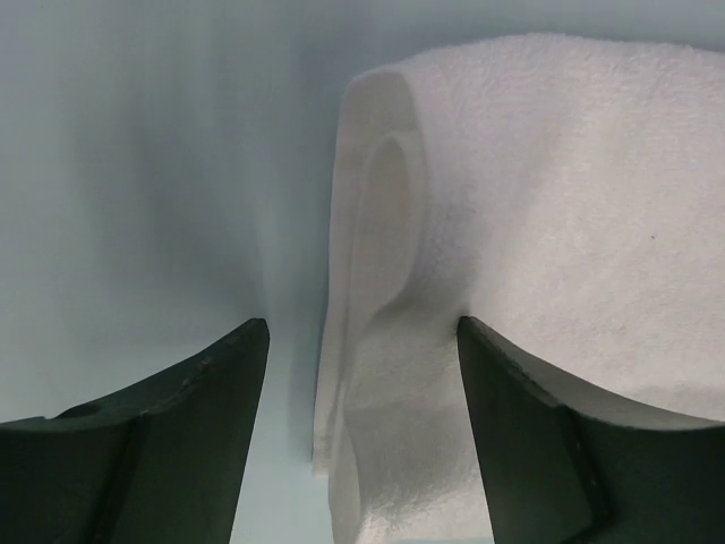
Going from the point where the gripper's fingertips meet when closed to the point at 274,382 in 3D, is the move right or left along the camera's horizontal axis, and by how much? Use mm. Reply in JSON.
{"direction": "left", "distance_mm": 31}

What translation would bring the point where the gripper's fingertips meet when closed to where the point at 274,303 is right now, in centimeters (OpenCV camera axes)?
(-2.9, -0.8, -0.1)

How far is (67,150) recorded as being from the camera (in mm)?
122

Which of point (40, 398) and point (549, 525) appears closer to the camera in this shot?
point (549, 525)

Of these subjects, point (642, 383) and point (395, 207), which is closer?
point (395, 207)

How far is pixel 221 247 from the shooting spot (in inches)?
5.47

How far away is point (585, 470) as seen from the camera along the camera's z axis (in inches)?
2.52

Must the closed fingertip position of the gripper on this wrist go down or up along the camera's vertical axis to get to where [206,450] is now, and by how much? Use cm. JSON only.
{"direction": "down", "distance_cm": 2.0}

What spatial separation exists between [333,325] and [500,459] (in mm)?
70

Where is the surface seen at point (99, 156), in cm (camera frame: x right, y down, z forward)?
(-7.6, -3.4, 12.4)

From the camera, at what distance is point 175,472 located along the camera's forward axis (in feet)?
0.256

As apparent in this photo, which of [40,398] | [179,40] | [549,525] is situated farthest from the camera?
[40,398]

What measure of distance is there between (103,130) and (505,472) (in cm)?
13.7

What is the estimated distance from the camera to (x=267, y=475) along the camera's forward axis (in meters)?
0.172

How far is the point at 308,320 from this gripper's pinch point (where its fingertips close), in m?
0.018

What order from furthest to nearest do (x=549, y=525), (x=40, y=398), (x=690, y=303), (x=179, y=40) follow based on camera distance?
(x=690, y=303) > (x=40, y=398) > (x=179, y=40) > (x=549, y=525)

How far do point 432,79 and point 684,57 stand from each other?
8.5cm

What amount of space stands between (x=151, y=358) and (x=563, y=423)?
0.129 m

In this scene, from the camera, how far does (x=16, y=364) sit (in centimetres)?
13.9

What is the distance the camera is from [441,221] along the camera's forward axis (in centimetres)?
13.7

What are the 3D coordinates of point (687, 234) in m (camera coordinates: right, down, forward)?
(0.118, -0.015, 0.162)

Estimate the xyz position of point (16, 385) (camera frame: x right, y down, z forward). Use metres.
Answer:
(-0.113, 0.036, 0.142)

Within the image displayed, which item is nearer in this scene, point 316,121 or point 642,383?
point 316,121

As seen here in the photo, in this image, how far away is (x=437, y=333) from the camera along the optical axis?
152mm

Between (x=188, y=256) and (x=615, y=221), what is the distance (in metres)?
0.145

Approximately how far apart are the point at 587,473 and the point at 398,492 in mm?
104

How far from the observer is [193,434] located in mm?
86
